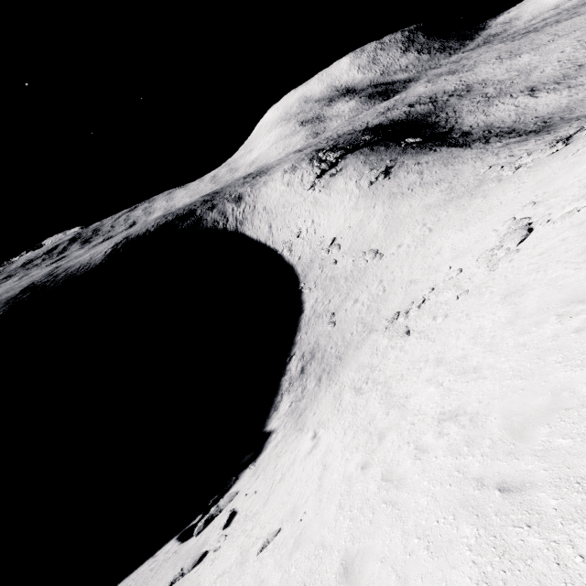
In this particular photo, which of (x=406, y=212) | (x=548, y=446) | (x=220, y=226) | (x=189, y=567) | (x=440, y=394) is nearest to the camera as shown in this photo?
(x=548, y=446)

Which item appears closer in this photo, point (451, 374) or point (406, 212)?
point (451, 374)

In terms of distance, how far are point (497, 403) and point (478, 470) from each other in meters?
1.87

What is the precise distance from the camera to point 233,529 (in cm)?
1257

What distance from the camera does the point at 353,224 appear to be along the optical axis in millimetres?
45125

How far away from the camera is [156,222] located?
73062 millimetres

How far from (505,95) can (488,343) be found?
68147 mm

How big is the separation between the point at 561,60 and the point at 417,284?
64899 millimetres

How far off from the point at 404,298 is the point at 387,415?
1388 cm

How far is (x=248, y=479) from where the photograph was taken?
1627 cm

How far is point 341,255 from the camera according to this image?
4303cm

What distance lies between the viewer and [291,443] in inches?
664

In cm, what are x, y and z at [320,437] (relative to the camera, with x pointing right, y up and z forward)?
(144, -746, 1515)

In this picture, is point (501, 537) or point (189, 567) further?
point (189, 567)

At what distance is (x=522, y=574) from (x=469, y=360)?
706 centimetres

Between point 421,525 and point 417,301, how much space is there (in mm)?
17754

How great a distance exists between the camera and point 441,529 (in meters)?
4.83

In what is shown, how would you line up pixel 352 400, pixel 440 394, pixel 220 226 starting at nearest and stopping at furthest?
pixel 440 394 → pixel 352 400 → pixel 220 226

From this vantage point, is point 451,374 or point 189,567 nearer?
point 451,374

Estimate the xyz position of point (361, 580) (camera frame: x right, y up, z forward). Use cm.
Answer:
(123, -518, 527)

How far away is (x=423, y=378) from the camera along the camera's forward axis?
38.4 ft

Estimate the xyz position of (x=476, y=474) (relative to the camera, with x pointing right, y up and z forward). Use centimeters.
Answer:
(328, -325, 523)

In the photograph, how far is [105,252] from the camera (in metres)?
67.2
